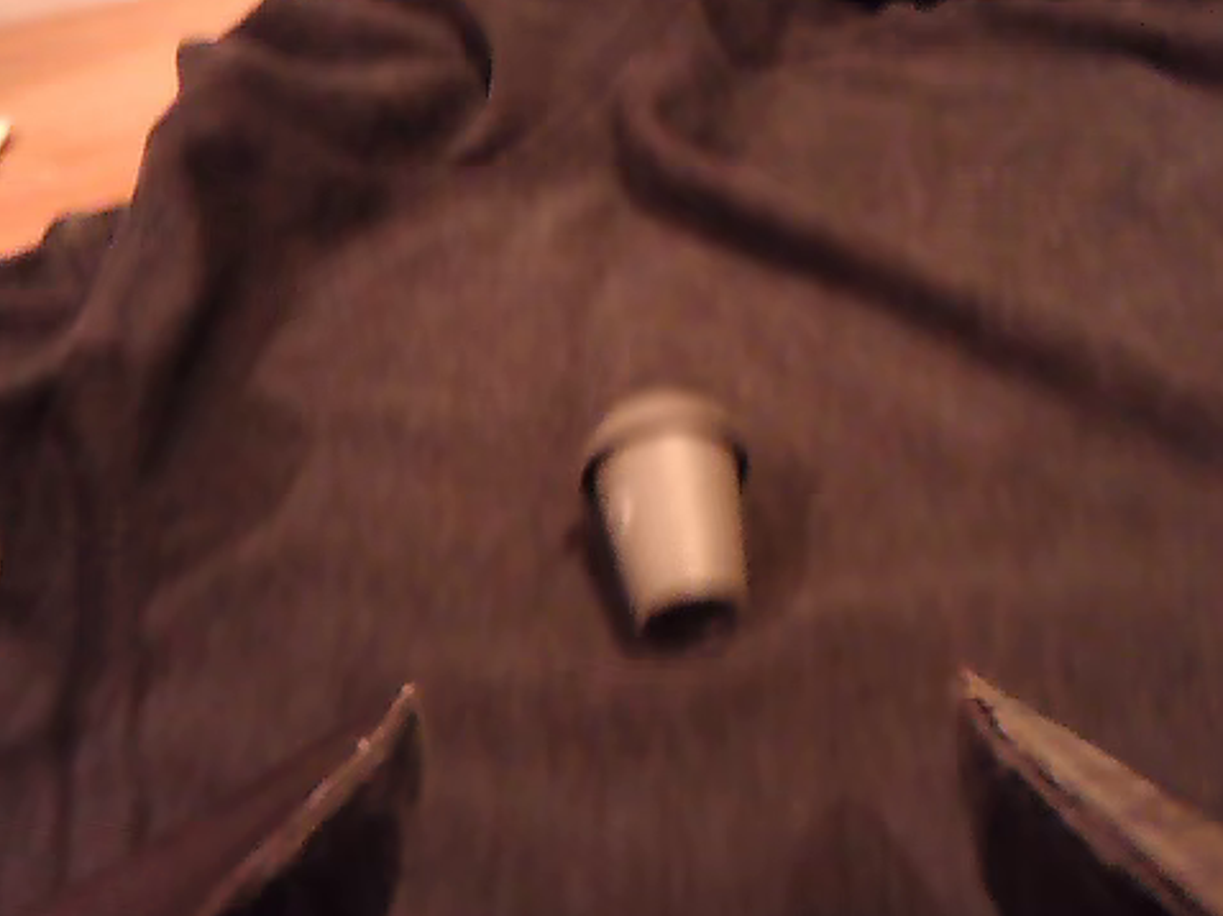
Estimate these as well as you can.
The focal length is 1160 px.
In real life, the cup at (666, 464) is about 47 mm long.
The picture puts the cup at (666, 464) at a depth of 223 mm.
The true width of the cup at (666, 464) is 29 mm.
